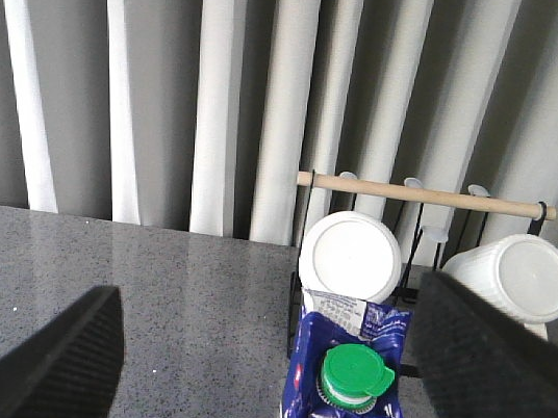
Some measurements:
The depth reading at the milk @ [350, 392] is 0.25 m.
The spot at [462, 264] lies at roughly 0.48 m from the camera.
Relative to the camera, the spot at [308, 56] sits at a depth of 0.55 m.
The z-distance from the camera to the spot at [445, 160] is 0.60 m.
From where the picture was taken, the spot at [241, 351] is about 0.52 m away.
